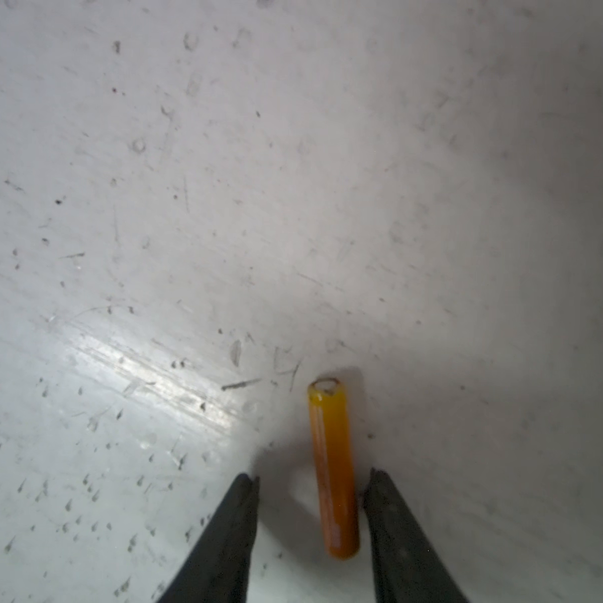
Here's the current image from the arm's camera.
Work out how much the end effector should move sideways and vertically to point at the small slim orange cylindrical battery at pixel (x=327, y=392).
Roughly 6 millimetres to the right and 26 millimetres up.
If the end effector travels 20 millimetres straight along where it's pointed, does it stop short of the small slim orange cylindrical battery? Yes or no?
no
